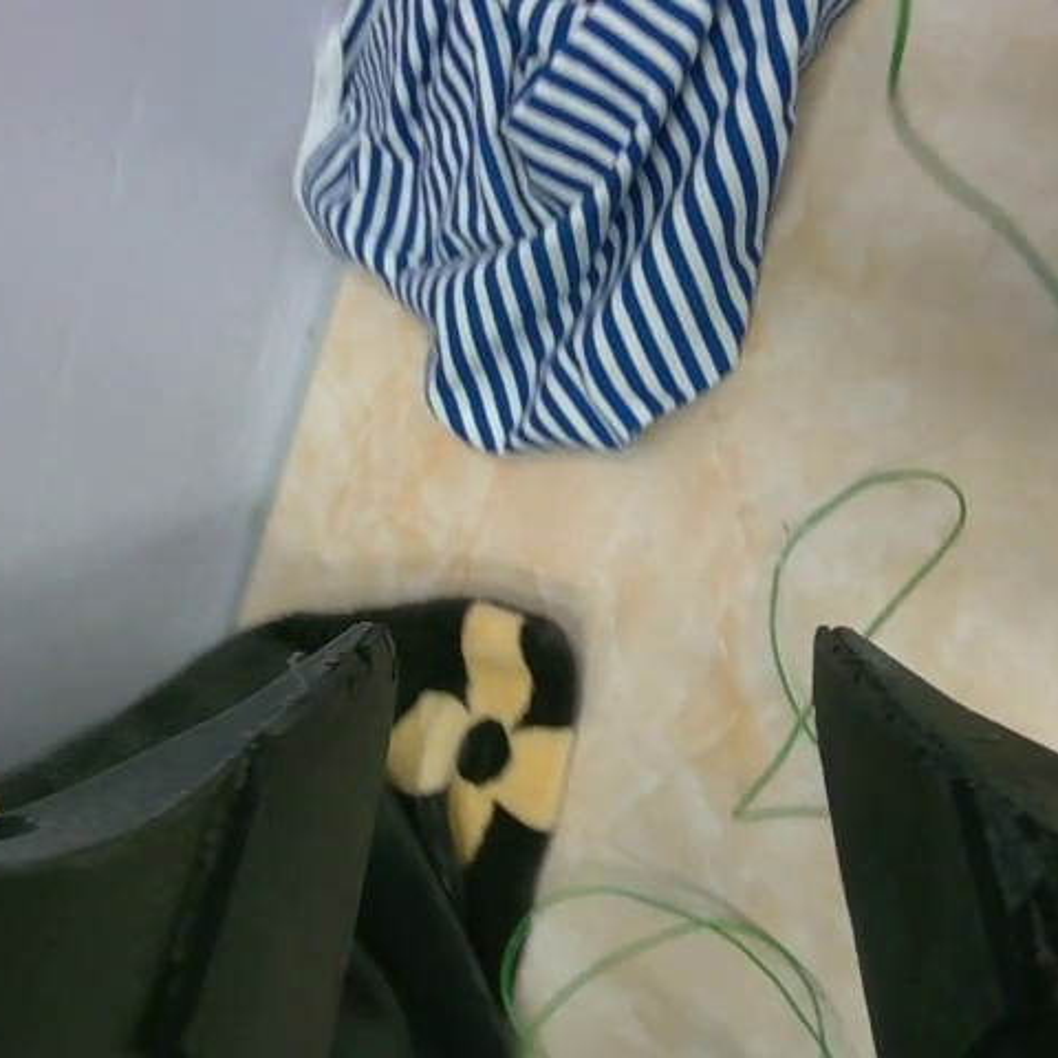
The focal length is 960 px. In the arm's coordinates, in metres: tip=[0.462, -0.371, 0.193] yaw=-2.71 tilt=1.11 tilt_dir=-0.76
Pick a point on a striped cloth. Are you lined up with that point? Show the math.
Striped cloth: at (543, 148)
Going straight down, the gripper lands at: (937, 645)
Gap right in the image ~ -0.107 m
Gap up in the image ~ 0.164 m
Image right, in the arm's axes = (cos(yaw), sin(yaw)) = (cos(-2.71), sin(-2.71)) = (-0.908, -0.418)
Image up, in the arm's axes = (-sin(yaw), cos(yaw)) = (0.418, -0.908)
Move = gap right * image right + gap up * image up = -0.107 * (-0.908, -0.418) + 0.164 * (0.418, -0.908) = (0.166, -0.104) m
Goal = tip + move = (0.462, -0.371) + (0.166, -0.104) = (0.628, -0.475) m
Length of the move = sqrt(0.166**2 + (-0.104)**2) = 0.196 m
Lined up (within 0.02 m)? 0.196 >= 0.02, so no
